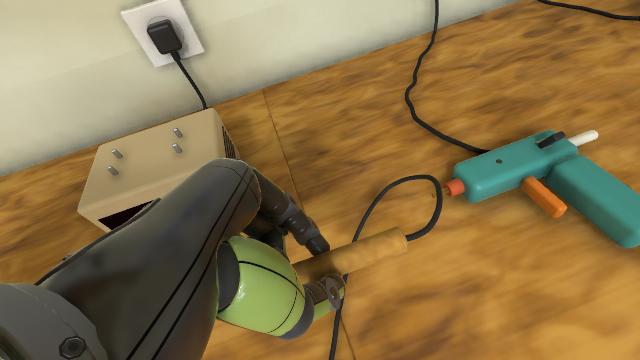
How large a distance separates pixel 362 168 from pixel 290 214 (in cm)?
20.4

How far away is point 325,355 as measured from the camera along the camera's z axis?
238 mm

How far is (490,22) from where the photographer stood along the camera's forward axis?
1.775ft

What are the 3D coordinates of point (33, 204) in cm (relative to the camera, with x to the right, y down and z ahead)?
(-43.6, 3.7, 43.8)

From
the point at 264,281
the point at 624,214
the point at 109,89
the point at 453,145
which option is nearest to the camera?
the point at 264,281

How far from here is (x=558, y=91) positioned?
389 mm

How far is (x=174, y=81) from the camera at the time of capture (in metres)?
0.496

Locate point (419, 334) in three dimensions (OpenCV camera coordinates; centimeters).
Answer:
(8.1, 12.6, 23.6)

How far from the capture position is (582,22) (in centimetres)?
48.5

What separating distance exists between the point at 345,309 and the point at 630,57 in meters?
0.527

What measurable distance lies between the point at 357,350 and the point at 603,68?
49.8cm

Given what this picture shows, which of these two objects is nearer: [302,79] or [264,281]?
[264,281]

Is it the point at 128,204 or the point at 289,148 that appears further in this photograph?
the point at 289,148

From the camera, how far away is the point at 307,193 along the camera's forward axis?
0.354 meters

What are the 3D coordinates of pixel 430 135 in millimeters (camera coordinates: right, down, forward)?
(145, -59, 379)

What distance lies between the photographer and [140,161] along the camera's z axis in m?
0.315

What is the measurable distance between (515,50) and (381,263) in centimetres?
43.2

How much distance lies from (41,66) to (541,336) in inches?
26.75

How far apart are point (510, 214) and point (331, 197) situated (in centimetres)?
18.6

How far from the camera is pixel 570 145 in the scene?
0.290 metres

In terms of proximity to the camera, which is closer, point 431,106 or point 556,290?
point 556,290

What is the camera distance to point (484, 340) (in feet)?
0.738

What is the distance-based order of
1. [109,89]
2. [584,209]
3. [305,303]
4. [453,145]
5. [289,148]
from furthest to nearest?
[109,89], [289,148], [453,145], [584,209], [305,303]
